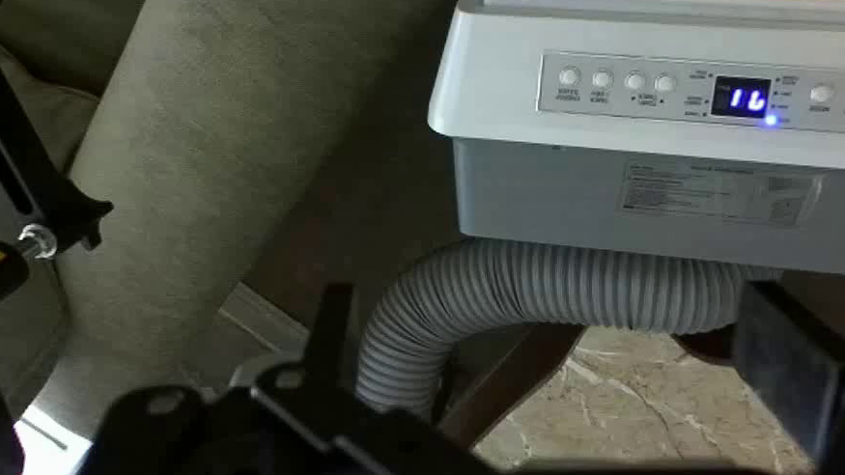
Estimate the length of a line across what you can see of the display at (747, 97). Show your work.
Actual size ≈ 4.1 cm
Endpoints: (713, 95), (767, 99)
Apparent size = √((767 − 713)² + (99 − 95)²) = 54 px
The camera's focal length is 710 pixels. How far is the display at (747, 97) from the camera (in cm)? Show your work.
Distance from the camera = focal length × actual size / apparent size = 710 × 4.1 / 54 = 53.9 cm
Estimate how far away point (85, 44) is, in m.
1.057
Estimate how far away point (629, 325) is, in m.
0.898
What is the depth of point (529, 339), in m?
1.040
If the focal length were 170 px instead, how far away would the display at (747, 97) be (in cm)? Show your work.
Distance from the camera = focal length × actual size / apparent size = 170 × 4.1 / 54 = 12.9 cm
